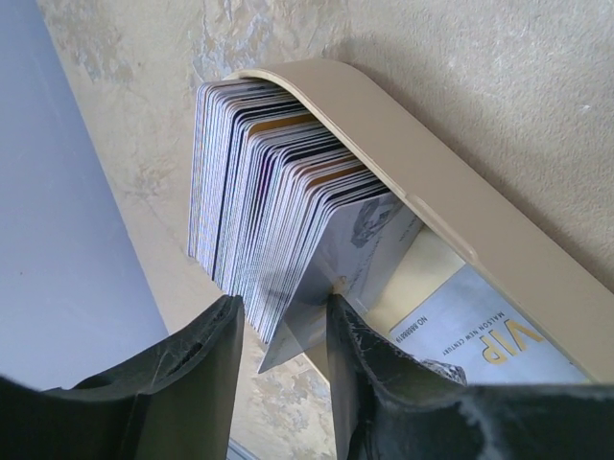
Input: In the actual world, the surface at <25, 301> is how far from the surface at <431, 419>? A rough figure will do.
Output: Best guess: 0.44 m.
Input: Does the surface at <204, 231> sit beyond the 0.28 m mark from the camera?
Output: no
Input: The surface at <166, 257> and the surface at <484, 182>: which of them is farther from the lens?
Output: The surface at <166, 257> is further.
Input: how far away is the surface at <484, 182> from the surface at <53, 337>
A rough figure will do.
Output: Best guess: 0.43 m.
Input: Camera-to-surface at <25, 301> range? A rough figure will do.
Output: Maybe 0.38 m.
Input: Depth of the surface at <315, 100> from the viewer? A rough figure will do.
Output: Approximately 0.12 m.
